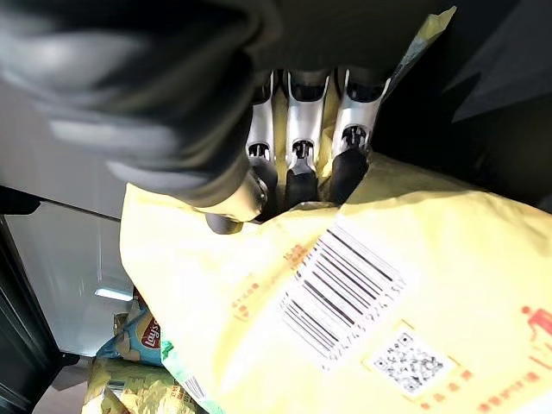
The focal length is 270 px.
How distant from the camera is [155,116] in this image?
0.166 ft

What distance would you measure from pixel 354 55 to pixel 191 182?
55mm

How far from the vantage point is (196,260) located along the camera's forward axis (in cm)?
12.2

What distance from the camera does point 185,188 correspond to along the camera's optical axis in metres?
0.07

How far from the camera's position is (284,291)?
102 millimetres

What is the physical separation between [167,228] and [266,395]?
8.3cm

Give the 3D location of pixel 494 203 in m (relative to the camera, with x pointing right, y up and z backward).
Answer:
(0.075, 0.005, -0.088)

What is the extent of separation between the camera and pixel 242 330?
0.366 ft

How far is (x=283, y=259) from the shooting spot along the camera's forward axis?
0.10m

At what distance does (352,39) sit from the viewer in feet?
0.22

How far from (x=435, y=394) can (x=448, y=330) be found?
0.90 inches

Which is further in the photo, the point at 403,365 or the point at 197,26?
the point at 403,365

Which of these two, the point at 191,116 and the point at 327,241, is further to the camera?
the point at 327,241

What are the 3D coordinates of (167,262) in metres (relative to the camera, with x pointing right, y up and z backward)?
(-0.045, -0.020, -0.127)

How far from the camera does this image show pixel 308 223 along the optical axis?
0.328ft

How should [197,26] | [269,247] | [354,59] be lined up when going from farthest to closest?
[269,247] → [354,59] → [197,26]

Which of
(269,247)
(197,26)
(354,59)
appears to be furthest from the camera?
(269,247)

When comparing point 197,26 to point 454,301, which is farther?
point 454,301

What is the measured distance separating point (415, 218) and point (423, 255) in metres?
0.01

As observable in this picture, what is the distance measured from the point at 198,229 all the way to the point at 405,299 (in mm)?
84

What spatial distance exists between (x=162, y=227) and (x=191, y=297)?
0.04 meters

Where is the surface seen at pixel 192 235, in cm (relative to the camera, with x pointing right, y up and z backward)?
(-3.1, -0.7, -12.2)

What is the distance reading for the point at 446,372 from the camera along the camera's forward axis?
87 mm
